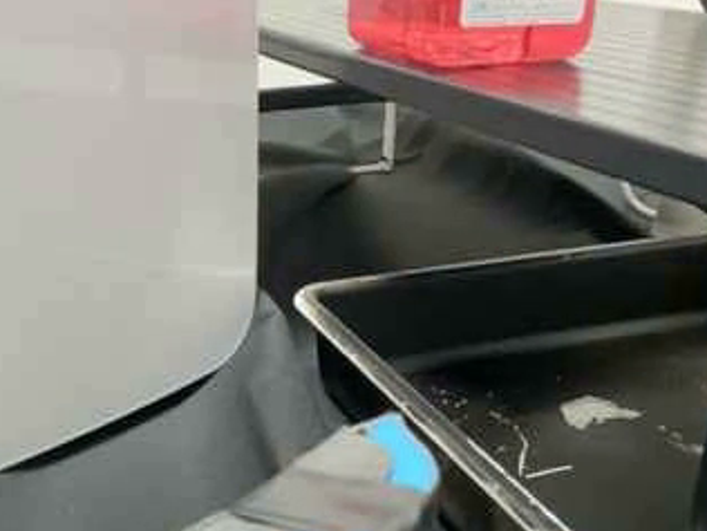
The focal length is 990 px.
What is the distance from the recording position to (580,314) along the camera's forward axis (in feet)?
1.563

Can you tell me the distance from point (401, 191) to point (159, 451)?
368mm

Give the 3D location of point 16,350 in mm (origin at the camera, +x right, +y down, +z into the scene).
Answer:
(-111, 28, 322)

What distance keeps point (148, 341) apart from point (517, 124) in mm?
158

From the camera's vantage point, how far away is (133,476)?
338 mm

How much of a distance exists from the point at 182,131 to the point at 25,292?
8.2 centimetres

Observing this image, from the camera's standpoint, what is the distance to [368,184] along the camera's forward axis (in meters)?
0.694

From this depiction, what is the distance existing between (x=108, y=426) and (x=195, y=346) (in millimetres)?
47

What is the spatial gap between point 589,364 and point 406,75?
180mm

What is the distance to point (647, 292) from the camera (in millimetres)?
490

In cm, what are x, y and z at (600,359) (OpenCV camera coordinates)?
(11.1, 4.3, 46.2)

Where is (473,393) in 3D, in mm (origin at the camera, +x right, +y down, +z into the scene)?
(50, 54, 426)

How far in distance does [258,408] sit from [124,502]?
0.064 meters

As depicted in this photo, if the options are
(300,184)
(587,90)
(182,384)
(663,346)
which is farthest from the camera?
(300,184)

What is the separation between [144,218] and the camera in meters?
0.352

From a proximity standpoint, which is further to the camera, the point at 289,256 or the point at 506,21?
the point at 289,256

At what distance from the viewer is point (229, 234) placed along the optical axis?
388 mm

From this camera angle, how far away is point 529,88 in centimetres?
31.4

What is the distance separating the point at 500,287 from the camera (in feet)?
1.480

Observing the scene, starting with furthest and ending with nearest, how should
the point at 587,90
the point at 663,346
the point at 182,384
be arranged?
1. the point at 663,346
2. the point at 182,384
3. the point at 587,90

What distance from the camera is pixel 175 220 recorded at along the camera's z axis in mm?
364

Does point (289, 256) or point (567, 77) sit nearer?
point (567, 77)

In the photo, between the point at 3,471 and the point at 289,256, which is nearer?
the point at 3,471
